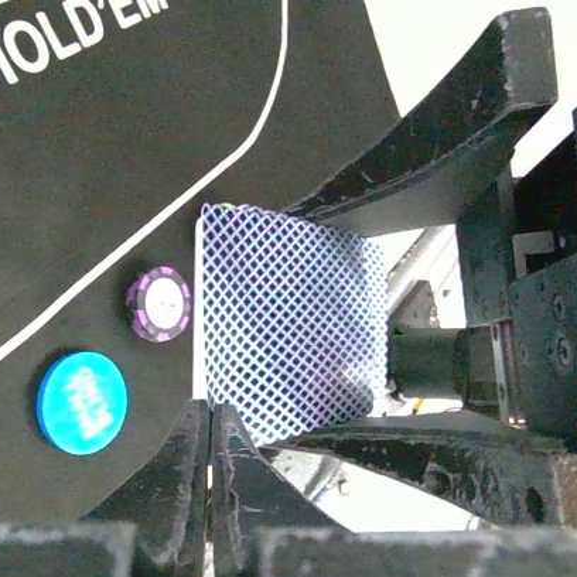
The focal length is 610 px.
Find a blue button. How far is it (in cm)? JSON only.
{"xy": [84, 388], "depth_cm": 29.7}
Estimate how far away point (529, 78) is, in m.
0.121
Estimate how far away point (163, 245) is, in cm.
34.5
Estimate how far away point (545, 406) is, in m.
0.145
